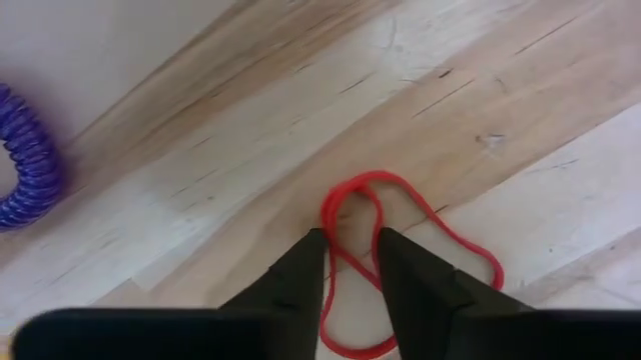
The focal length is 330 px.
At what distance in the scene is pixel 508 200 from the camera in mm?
100

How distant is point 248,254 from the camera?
0.103 m

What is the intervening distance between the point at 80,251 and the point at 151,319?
0.088 m

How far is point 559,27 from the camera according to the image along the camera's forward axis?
0.082 meters

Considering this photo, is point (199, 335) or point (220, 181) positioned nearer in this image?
point (199, 335)

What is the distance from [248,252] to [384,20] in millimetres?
77

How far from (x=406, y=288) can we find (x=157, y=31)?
88 mm

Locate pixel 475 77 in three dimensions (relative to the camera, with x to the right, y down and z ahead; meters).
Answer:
(0.040, -0.028, 0.086)

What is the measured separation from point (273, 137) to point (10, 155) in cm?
7.1

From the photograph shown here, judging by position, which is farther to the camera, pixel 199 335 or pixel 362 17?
pixel 362 17

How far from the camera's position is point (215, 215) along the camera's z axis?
98 millimetres

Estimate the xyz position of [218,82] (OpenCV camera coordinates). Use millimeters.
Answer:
(-27, -26, 83)

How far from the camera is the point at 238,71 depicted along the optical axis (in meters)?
0.083

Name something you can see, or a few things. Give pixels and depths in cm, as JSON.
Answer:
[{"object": "purple coil", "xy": [25, 161], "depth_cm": 8.6}]

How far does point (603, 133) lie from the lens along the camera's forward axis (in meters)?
0.093

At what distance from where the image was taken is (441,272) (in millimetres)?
73

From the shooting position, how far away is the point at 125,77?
82mm

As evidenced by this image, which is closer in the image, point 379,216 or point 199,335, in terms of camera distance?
point 199,335
